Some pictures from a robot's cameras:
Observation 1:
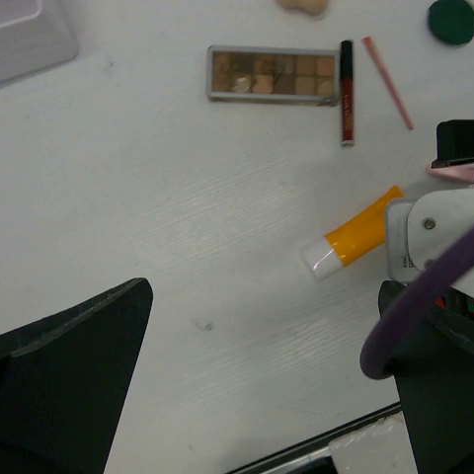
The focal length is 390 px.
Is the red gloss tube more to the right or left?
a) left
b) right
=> b)
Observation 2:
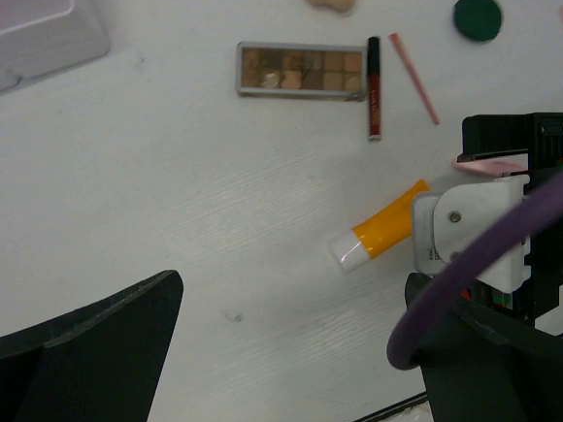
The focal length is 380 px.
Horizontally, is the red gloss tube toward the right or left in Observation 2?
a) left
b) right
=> b)
